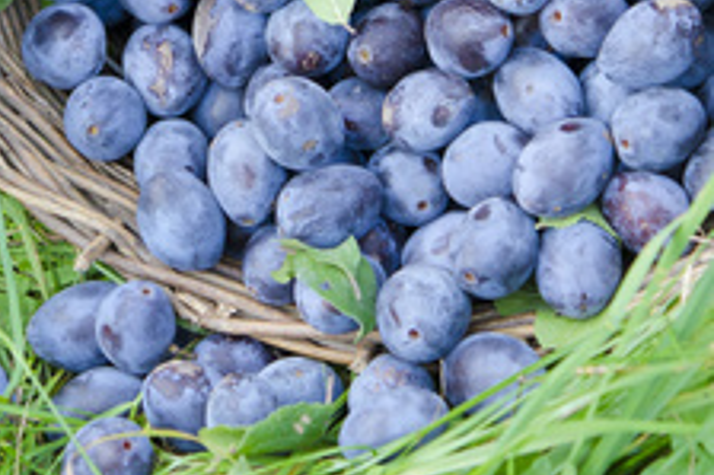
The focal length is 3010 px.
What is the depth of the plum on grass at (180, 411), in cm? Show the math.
Endpoints: (180, 358), (180, 451)
True size ≈ 3.4 cm
Size in the image = 451 − 358 = 93 px
Depth = focal length × true size ÷ size in the image = 3010 × 3.4 ÷ 93 = 110.0 cm
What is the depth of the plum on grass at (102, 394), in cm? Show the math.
Endpoints: (54, 407), (140, 381)
True size ≈ 3.4 cm
Size in the image = √((140 − 54)² + (407 − 381)²) = 90 px
Depth = focal length × true size ÷ size in the image = 3010 × 3.4 ÷ 90 = 113.7 cm
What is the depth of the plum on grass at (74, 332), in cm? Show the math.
Endpoints: (78, 283), (78, 372)
True size ≈ 3.4 cm
Size in the image = 372 − 283 = 89 px
Depth = focal length × true size ÷ size in the image = 3010 × 3.4 ÷ 89 = 115.0 cm
